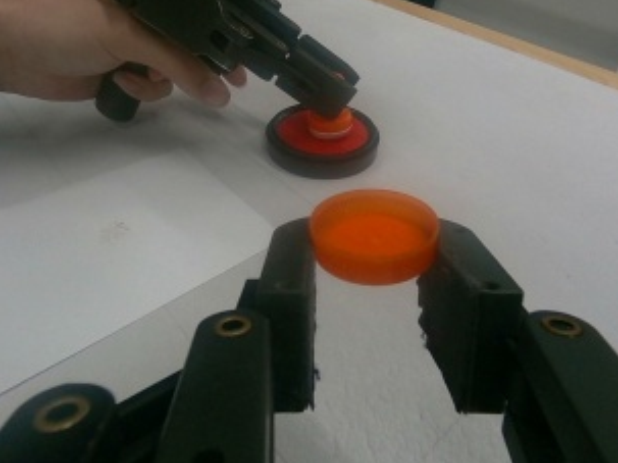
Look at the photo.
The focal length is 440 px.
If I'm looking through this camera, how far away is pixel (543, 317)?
Around 6.9 cm.
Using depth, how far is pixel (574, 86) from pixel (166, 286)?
About 35.4 cm, straight-line.
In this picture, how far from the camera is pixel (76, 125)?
28.7 cm, roughly.
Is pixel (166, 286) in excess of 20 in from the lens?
no
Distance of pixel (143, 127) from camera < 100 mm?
no
